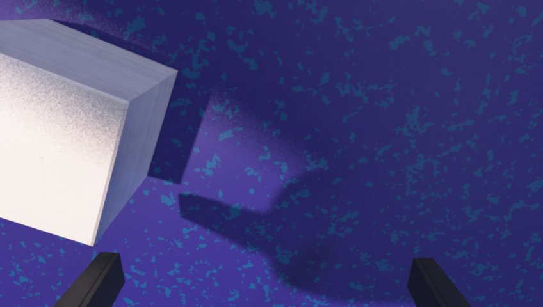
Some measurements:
range to point 420,161 (mm) = 130
measured depth of the cube located at 74,126 (mm) = 79
point 308,76 vs point 232,289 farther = point 232,289
